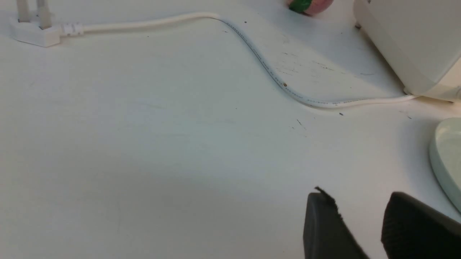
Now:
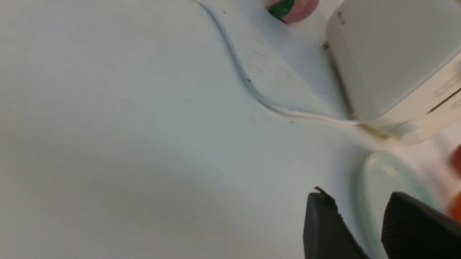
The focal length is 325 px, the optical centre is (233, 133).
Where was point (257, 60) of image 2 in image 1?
[288, 62]
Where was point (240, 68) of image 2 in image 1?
[272, 74]
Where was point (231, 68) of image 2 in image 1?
[263, 77]
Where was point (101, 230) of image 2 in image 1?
out of view
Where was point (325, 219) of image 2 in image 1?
on the gripper
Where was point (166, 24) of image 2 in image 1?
[192, 54]
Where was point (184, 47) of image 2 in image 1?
[213, 70]
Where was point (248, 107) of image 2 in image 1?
[289, 111]
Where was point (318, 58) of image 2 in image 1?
[353, 40]
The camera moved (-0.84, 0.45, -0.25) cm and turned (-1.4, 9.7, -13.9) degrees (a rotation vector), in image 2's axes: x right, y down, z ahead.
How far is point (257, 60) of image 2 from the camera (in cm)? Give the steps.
Same point in image 1: (288, 62)
Lens distortion: small
Without the rotation = (288, 62) rotated by (1.4, -9.7, 13.9) degrees = (249, 64)
Parallax in x = 249 - 257 = -8 px, too small to triangulate
Depth by eye ≈ 37.6 cm
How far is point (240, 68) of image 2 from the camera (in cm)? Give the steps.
Same point in image 1: (272, 74)
Lens distortion: small
Without the rotation = (272, 74) rotated by (1.4, -9.7, 13.9) degrees = (231, 71)
Parallax in x = 231 - 240 = -9 px, too small to triangulate
Depth by eye ≈ 34.1 cm
